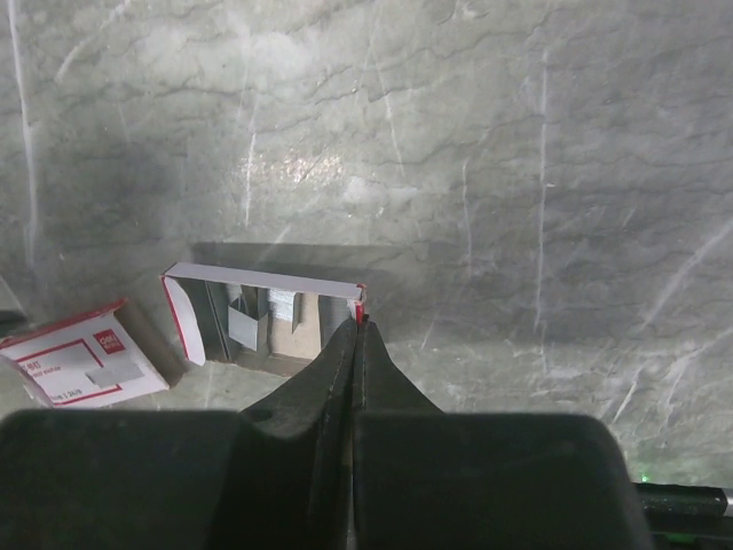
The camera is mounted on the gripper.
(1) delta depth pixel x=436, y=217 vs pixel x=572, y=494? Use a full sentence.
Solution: Seen from the camera, pixel x=436, y=217 lies further off than pixel x=572, y=494 by about 4.4 inches.
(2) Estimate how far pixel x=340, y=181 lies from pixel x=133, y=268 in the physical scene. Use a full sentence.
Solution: Pixel x=133, y=268 and pixel x=340, y=181 sit about 3.5 inches from each other.
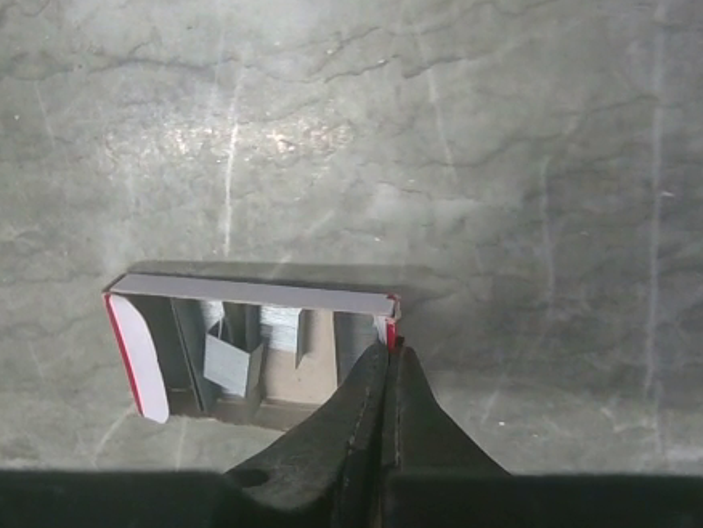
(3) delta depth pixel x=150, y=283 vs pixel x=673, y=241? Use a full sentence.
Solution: Seen from the camera, pixel x=150, y=283 lies further off than pixel x=673, y=241 by about 1.0 inches.
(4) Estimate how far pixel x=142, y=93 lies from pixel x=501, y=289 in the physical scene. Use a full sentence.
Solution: Pixel x=501, y=289 and pixel x=142, y=93 sit about 3.5 inches from each other.
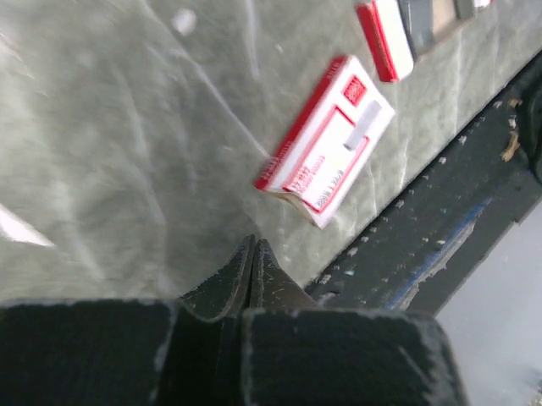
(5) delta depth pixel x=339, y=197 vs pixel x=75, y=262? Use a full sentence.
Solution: Seen from the camera, pixel x=339, y=197 lies further off than pixel x=75, y=262 by about 1.5 inches.
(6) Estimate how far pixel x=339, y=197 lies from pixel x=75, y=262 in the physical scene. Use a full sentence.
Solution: Pixel x=75, y=262 and pixel x=339, y=197 sit about 4.4 inches from each other.
